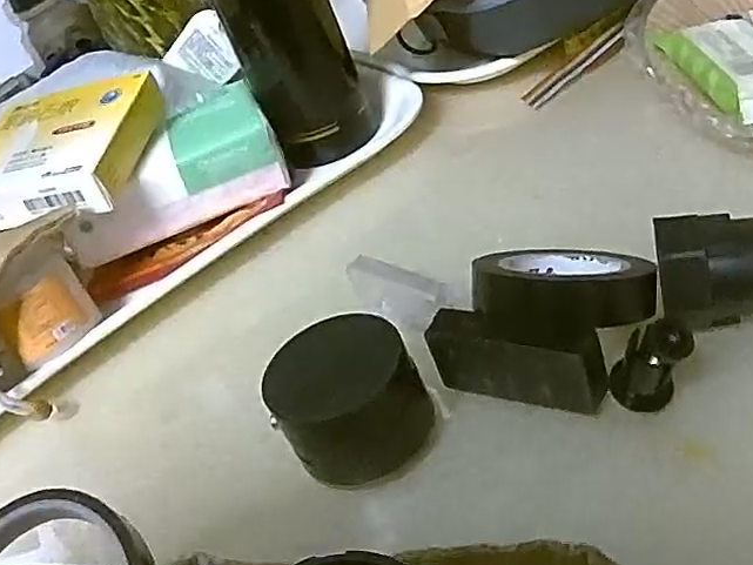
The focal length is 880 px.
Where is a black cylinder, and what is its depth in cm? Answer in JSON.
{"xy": [351, 397], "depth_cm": 31.6}
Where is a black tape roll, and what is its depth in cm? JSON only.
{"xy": [563, 291], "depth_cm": 31.3}
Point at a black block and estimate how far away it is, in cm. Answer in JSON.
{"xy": [519, 362], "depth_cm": 32.3}
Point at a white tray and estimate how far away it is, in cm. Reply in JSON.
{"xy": [394, 114], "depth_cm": 53.1}
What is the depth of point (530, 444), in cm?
32.8
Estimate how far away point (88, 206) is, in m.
0.455
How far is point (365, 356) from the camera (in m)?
0.328
